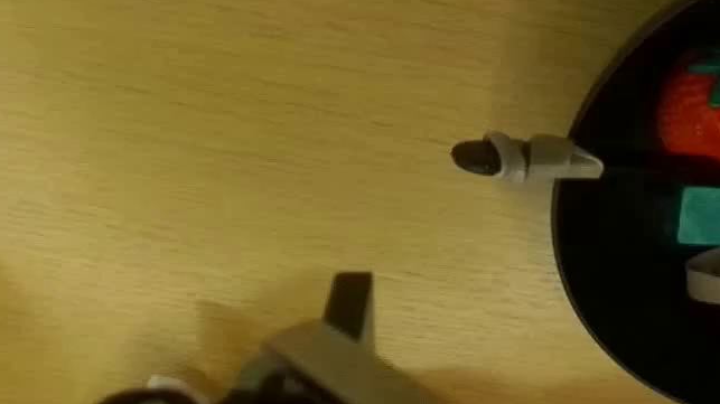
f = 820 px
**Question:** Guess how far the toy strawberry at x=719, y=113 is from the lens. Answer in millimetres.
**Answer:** Looks like 261 mm.

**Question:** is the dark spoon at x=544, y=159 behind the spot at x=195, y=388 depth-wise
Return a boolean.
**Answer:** False

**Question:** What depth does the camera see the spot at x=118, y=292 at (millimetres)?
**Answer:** 403 mm, roughly.

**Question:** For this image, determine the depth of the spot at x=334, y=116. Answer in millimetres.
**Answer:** 338 mm, roughly.

